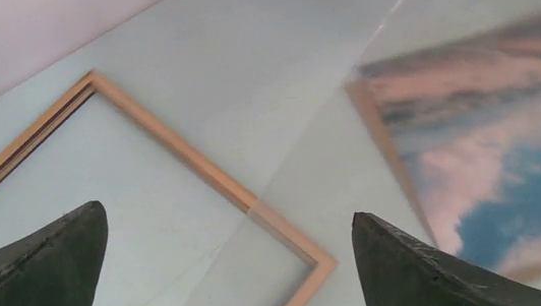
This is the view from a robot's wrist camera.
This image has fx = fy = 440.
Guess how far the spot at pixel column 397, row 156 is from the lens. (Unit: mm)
555 mm
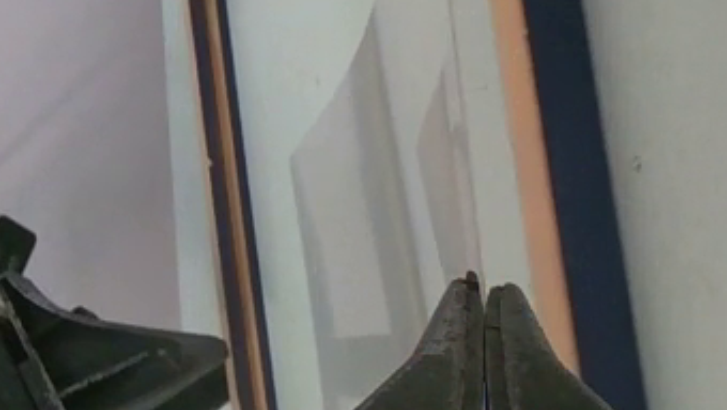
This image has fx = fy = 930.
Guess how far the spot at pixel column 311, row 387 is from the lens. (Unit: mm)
447 mm
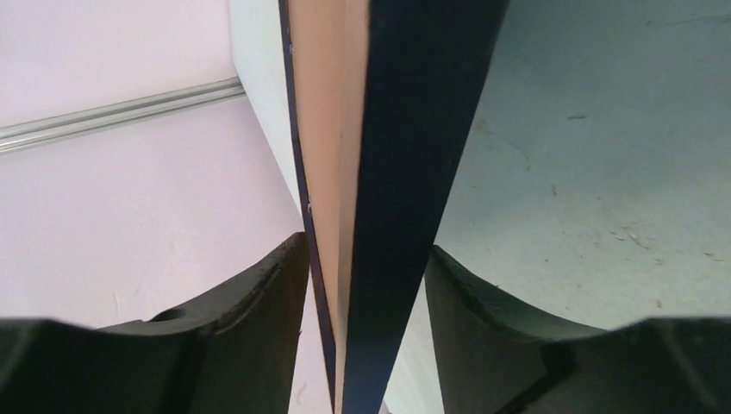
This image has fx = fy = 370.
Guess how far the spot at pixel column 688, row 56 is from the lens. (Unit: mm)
116 mm
